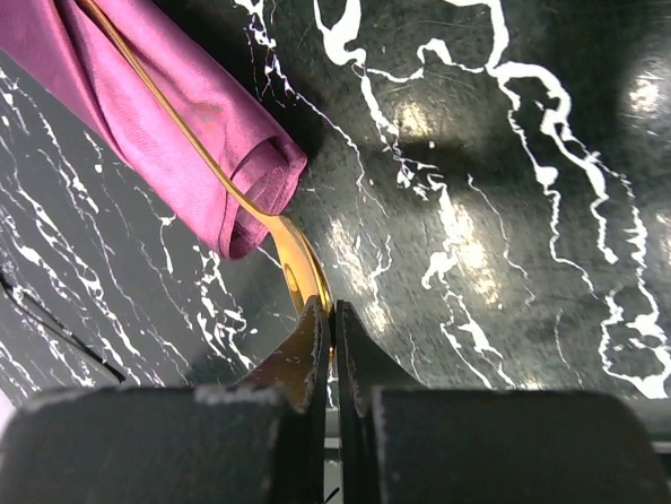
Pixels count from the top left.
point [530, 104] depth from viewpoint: 15 centimetres
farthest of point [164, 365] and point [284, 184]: point [164, 365]
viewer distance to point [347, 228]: 21 centimetres
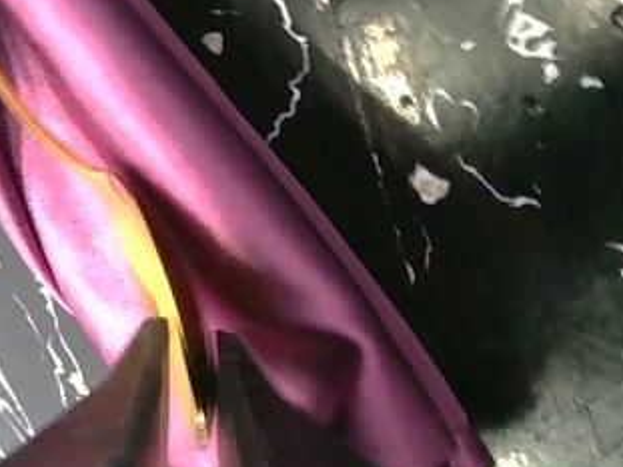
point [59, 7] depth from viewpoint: 14 centimetres
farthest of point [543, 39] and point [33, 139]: point [33, 139]
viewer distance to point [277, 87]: 14 centimetres
